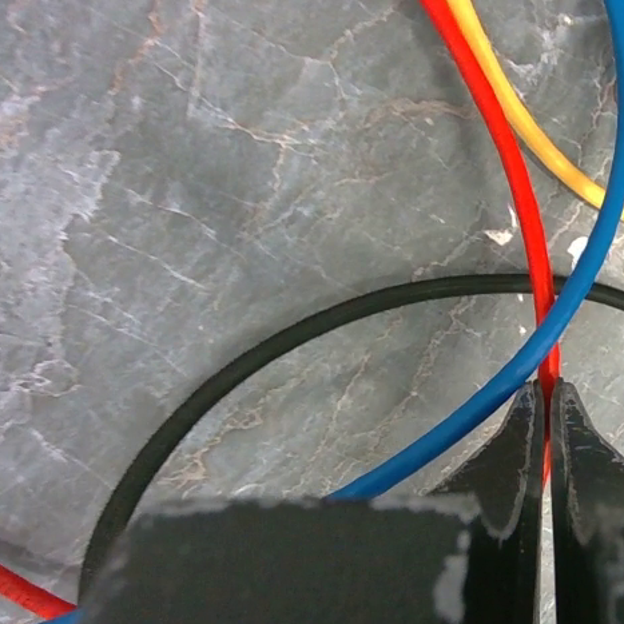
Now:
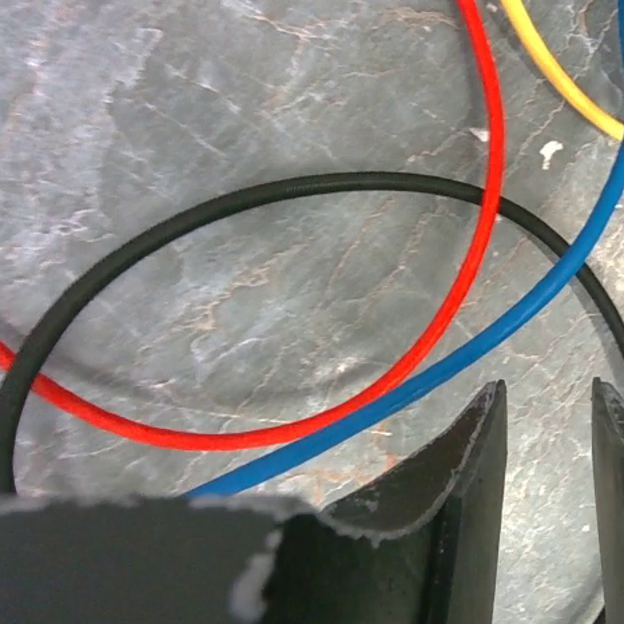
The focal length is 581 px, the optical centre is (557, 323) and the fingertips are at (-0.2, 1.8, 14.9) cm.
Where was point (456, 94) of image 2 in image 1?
[467, 193]
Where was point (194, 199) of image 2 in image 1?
[171, 338]
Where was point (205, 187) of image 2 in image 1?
[183, 324]
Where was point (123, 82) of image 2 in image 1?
[79, 214]
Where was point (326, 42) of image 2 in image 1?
[312, 147]
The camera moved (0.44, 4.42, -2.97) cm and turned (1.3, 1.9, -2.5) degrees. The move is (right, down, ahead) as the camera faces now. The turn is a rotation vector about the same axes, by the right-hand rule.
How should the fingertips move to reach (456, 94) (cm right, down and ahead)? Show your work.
In image 1: (467, 193)
Lens distortion: small
Without the rotation = (467, 193) rotated by (-1.3, -1.9, 2.5) degrees = (453, 202)
Parallax in y = 202 - 94 = 108 px
Pixels from centre = 202 - 323 = -121 px
Depth = (focal length * move down - pixels from centre * move ahead) / parallax = (581 * 4.42 - (-121) * (-2.97)) / 108 = (2568.02 - 359.37) / 108 = 2208.65 / 108 = 20.5 cm
Right of the camera = (x - centre x) * depth / focal length = (456 - 557) * 20.5 / 581 = -3.6 cm
Down from the camera = (y - centre y) * depth / focal length = (94 - 323) * 20.5 / 581 = -8.1 cm
Offset = (right, down, depth) - fingertips = (-3.6, -8.1, 20.5) - (-0.2, 1.8, 14.9) = (-3.4, -9.9, 5.6) cm
Between the fingers? no
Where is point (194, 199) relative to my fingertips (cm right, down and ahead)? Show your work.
In image 1: (171, 338)
Lens distortion: small
Without the rotation = (171, 338) rotated by (-1.3, -1.9, 2.5) degrees = (142, 334)
Parallax in y = 334 - 199 = 135 px
Pixels from centre = 334 - 323 = 11 px
Depth = (focal length * move down - pixels from centre * move ahead) / parallax = (581 * 4.42 - 11 * (-2.97)) / 135 = (2568.02 - (-32.67)) / 135 = 2600.69 / 135 = 19.3 cm
Right of the camera ≈ -12.2 cm
Down from the camera ≈ -4.2 cm
Offset = (right, down, depth) - fingertips = (-12.2, -4.2, 19.3) - (-0.2, 1.8, 14.9) = (-12.0, -6.0, 4.4) cm
Between the fingers? no
